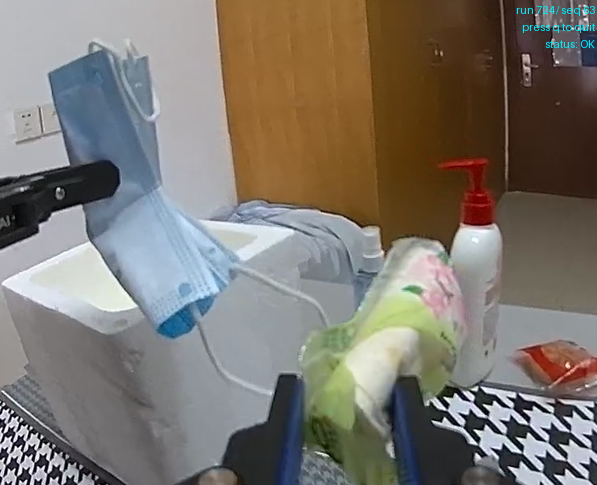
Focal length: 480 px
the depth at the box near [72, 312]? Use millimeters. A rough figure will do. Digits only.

265

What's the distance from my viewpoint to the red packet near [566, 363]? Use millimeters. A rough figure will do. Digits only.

368

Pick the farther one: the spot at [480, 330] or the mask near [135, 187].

spot at [480, 330]

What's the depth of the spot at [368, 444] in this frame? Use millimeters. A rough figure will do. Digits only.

98

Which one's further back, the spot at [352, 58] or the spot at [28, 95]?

spot at [352, 58]

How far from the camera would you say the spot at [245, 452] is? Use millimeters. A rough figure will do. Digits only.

85

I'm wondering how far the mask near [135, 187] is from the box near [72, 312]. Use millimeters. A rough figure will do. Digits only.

91

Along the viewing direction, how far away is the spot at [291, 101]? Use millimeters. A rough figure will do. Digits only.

1586

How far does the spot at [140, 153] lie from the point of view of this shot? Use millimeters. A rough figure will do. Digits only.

232

